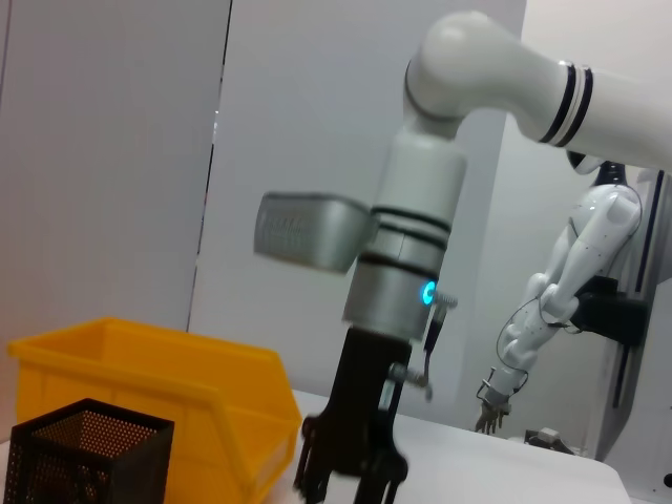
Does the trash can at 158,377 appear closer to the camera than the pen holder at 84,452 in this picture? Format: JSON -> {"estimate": false}
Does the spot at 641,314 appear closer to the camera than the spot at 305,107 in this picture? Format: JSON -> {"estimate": false}
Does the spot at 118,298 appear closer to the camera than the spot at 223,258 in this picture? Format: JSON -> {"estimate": true}
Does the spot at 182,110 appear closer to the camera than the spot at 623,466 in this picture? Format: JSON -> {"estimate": true}
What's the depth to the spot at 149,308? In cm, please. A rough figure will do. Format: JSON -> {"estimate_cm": 83}
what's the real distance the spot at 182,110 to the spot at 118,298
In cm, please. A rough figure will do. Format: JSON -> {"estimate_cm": 25}
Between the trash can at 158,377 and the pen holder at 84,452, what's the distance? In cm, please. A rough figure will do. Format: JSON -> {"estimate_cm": 12}
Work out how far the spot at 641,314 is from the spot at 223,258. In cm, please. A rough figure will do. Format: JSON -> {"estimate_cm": 153}
